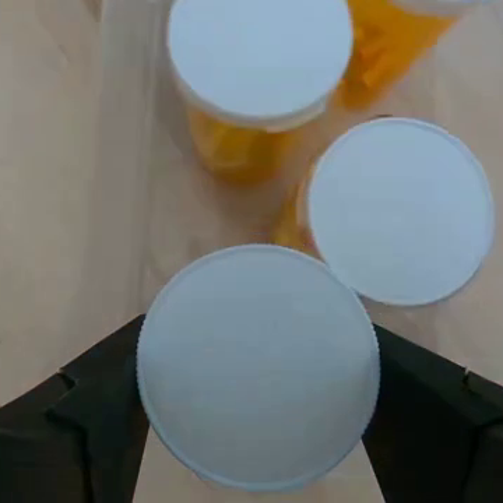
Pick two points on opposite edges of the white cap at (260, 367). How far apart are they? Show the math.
Real span ~ 4.3 cm
Endpoints: (137, 367), (377, 367)
Span in pixels = 377 - 137 = 240 px
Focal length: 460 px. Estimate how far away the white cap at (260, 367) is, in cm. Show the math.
Distance from the camera = focal length * real span / span in pixels = 460 * 4.3 / 240 = 8.2 cm
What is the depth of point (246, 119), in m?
0.111
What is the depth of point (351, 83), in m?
0.170
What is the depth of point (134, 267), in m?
0.174
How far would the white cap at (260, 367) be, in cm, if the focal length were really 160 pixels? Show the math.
Distance from the camera = focal length * real span / span in pixels = 160 * 4.3 / 240 = 2.9 cm
